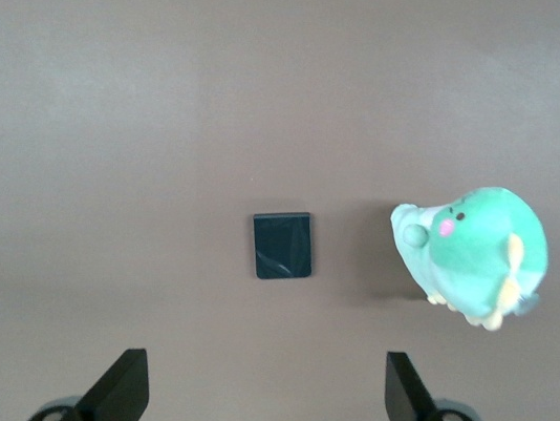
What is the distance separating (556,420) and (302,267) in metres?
0.429

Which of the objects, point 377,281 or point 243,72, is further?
point 377,281

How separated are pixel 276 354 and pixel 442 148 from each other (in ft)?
1.143

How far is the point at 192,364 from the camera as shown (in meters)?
0.555

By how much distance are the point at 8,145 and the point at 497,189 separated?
56.6 cm

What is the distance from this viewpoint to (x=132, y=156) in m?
0.518

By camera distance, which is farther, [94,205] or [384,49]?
[94,205]

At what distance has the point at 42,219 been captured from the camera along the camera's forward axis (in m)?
0.532

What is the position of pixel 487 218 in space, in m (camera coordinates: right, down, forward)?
(0.185, 0.007, 0.353)

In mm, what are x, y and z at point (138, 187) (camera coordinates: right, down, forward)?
(-179, -29, 523)

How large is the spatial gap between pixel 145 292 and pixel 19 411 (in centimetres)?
24.8

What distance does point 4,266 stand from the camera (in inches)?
21.30

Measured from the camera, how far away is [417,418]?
11.1 centimetres

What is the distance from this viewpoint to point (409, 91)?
1.636ft

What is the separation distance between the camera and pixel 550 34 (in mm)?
485

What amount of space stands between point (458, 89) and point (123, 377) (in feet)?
1.643

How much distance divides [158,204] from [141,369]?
402mm

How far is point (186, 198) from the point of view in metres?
0.524

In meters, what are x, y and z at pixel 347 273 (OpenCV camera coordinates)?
(0.089, 0.083, 0.532)

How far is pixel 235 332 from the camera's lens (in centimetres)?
54.7
